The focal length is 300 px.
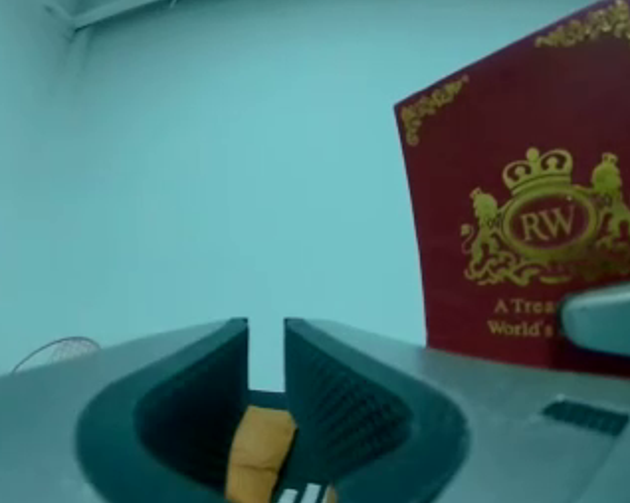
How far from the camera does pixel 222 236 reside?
3.856ft

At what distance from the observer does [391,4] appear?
112.1cm

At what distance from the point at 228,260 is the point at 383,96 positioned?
933mm

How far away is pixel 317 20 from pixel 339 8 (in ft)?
0.433

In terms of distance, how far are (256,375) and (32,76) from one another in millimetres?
1890

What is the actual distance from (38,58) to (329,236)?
1855 mm

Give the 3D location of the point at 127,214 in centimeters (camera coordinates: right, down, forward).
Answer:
(-85.6, -13.6, 121.2)

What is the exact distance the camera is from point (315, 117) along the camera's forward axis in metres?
1.149

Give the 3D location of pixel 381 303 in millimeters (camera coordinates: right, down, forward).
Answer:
(242, 195, 1122)

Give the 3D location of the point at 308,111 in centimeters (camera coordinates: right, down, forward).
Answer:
(-1.9, -57.8, 115.2)

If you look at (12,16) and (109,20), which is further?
(109,20)

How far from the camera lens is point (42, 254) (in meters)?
1.240

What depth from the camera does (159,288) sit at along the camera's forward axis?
1191mm

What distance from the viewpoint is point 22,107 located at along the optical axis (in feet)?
3.240

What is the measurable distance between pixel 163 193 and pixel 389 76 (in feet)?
3.695

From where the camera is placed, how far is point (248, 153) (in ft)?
3.838

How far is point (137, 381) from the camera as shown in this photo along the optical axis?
67 millimetres

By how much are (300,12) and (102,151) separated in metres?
1.253

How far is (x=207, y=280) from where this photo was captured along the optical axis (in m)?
1.177
